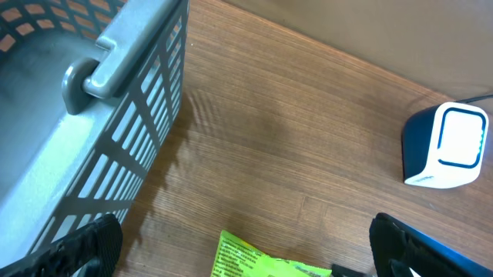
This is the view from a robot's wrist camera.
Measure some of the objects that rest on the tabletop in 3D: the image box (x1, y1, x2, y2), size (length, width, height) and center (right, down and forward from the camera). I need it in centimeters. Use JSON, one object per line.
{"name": "blue and white speaker", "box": [402, 102, 488, 189], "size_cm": [11.3, 8.3, 9.1], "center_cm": [30.4, 1.8, 38.6]}

